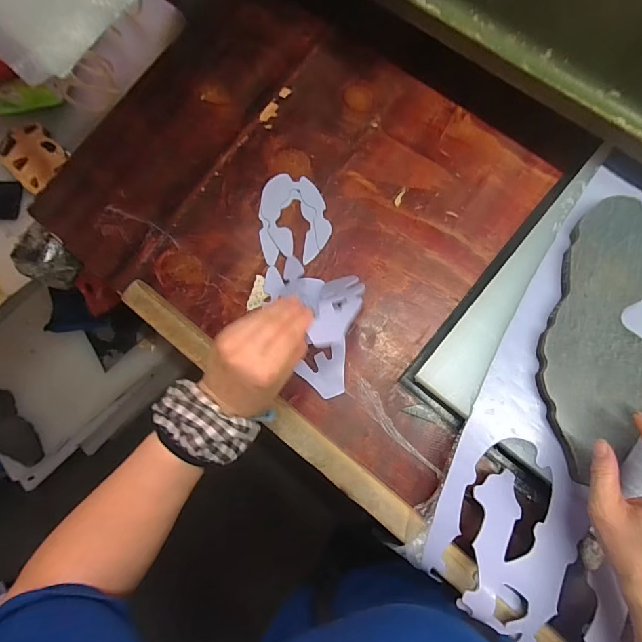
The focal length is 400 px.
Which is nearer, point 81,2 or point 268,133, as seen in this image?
point 81,2

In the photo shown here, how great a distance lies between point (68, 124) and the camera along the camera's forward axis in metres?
0.861

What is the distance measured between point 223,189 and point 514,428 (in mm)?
455

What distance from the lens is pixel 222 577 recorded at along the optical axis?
1281mm

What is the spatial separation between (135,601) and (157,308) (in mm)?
1177

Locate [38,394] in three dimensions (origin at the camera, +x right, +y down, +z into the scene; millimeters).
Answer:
(-798, 217, 1181)

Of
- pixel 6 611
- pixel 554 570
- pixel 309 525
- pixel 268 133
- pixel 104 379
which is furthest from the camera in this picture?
pixel 309 525

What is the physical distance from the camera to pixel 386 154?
0.515 m

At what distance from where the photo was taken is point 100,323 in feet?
3.905

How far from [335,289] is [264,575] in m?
1.220

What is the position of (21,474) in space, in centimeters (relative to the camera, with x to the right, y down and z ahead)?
(-83.0, 43.6, 114.5)

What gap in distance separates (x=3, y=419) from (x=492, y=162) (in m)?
1.379

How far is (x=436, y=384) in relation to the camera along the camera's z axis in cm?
40.8

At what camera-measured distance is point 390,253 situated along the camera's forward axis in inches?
19.17

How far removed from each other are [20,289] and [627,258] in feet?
3.186

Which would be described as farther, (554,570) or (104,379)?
(104,379)

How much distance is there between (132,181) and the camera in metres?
0.567

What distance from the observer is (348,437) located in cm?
45.1

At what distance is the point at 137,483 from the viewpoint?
338mm

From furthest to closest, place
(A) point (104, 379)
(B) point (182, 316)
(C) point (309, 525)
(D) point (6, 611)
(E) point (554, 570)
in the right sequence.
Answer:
(C) point (309, 525)
(A) point (104, 379)
(B) point (182, 316)
(E) point (554, 570)
(D) point (6, 611)

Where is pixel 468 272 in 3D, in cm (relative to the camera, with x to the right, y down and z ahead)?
(18.0, -5.5, 46.9)

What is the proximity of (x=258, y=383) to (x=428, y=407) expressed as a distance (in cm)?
21.4

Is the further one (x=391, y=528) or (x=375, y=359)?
(x=375, y=359)
